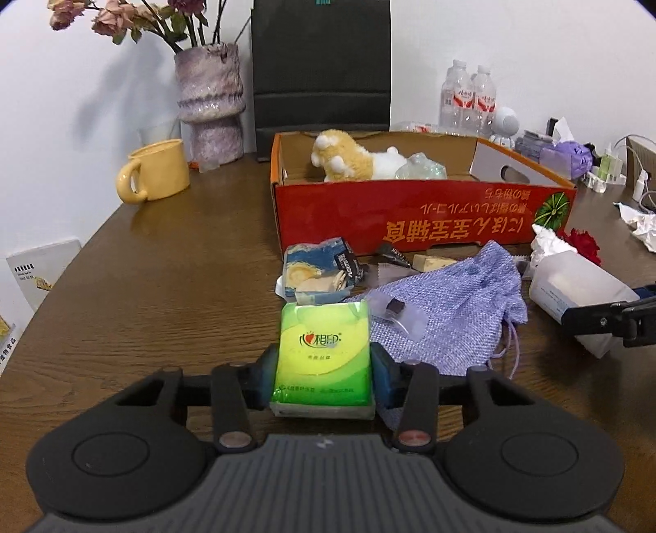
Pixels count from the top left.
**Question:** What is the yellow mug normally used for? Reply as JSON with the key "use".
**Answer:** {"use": "holding drinks"}

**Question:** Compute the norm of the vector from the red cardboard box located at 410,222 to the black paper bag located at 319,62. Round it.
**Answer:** About 40 centimetres

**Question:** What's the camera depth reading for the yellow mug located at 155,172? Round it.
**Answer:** About 39 centimetres

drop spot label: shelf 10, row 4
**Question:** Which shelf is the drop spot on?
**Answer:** The drop spot is on shelf 10.

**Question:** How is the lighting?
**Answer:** Bright and fairly even

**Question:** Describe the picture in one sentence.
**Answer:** A black gripper is at a green tissue pack on a cluttered dark wooden table, with a red cardboard box holding a plush toy, a purple cloth bag, a yellow mug and a vase of flowers behind it.

